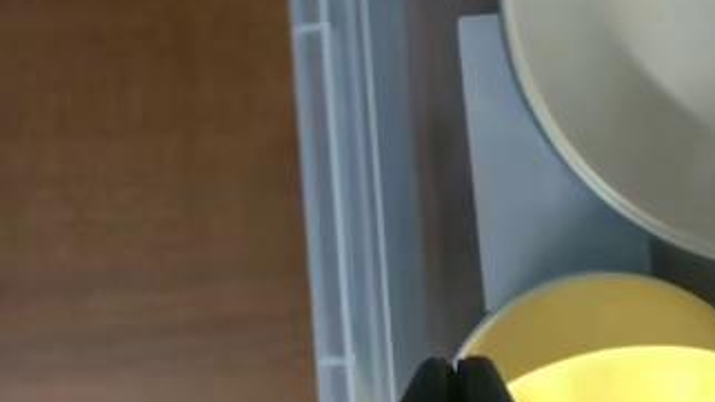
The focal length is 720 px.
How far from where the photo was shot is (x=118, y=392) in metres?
0.336

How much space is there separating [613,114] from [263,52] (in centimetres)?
15.1

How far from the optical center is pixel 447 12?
0.994ft

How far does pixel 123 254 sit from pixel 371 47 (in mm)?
140

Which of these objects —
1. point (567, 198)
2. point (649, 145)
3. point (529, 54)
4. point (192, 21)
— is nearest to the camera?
point (529, 54)

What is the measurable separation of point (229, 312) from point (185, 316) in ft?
0.064

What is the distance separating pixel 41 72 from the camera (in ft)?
1.087

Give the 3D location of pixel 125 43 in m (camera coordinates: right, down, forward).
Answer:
(-0.099, -0.069, 0.325)

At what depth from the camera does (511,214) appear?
305 mm

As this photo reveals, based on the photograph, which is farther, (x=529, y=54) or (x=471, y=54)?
(x=471, y=54)

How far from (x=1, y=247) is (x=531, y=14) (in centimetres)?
24.8

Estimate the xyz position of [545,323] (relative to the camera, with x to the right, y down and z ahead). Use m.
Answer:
(0.060, 0.039, 0.227)

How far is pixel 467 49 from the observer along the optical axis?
0.302 m

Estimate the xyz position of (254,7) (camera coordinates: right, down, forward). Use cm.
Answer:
(-4.4, -8.4, 31.5)

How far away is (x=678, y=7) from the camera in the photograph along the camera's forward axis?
0.894 ft

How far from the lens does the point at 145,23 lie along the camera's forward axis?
0.323m

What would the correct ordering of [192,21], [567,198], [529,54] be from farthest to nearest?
[192,21] > [567,198] > [529,54]

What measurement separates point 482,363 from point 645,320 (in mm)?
148

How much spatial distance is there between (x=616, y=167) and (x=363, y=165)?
0.111m

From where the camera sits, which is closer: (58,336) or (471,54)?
(471,54)

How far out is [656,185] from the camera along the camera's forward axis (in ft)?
0.830

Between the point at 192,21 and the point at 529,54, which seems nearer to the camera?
the point at 529,54

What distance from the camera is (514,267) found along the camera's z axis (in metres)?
0.306
